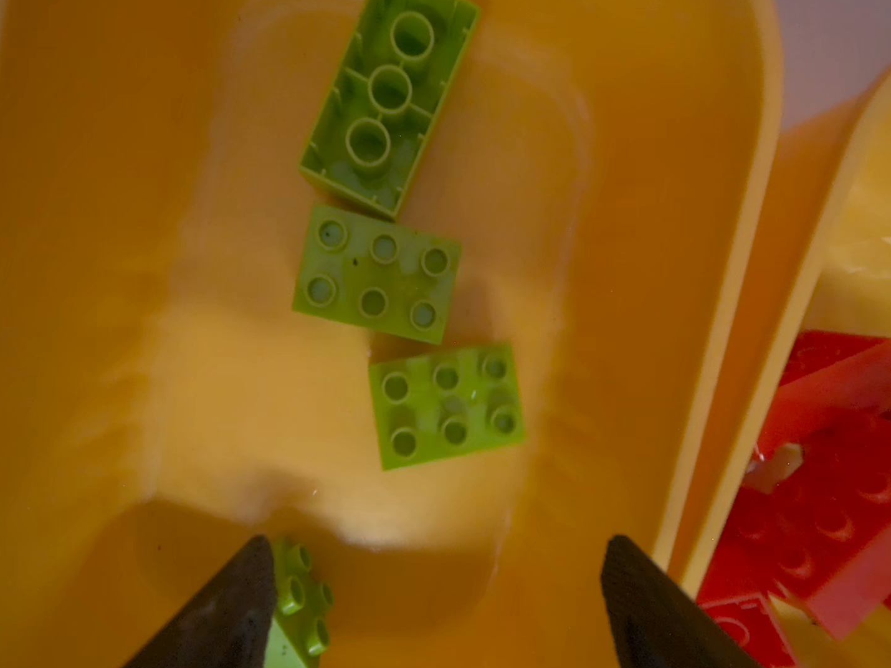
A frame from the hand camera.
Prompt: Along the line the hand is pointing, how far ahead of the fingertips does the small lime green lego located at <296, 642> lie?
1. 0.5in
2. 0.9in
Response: 1

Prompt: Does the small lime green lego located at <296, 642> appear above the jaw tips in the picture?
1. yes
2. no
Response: 2

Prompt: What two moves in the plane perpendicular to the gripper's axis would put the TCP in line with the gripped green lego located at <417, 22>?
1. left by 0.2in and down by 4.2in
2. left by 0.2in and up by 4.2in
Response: 2

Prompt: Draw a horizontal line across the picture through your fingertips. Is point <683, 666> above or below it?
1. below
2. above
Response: 1

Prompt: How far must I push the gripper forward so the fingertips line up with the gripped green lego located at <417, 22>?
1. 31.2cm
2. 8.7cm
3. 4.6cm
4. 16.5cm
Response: 2

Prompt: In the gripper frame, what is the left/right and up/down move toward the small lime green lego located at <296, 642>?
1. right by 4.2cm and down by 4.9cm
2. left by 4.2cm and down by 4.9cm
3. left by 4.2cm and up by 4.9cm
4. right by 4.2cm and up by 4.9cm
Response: 2

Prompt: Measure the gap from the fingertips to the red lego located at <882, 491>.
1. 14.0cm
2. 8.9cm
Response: 1

